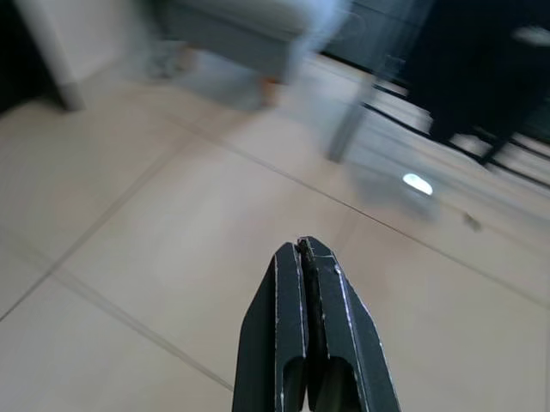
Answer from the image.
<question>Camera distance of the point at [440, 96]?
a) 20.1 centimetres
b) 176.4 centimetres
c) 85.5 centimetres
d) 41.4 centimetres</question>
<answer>c</answer>
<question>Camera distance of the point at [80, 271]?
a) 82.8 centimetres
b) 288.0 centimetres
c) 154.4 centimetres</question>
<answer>a</answer>
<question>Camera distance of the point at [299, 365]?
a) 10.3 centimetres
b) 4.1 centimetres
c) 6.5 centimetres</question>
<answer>c</answer>
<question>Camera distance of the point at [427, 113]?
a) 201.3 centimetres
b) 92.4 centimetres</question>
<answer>b</answer>
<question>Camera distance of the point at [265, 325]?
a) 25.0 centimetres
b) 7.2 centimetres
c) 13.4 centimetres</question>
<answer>b</answer>
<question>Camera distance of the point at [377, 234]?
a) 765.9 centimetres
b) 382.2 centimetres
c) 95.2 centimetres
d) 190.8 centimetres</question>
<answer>c</answer>
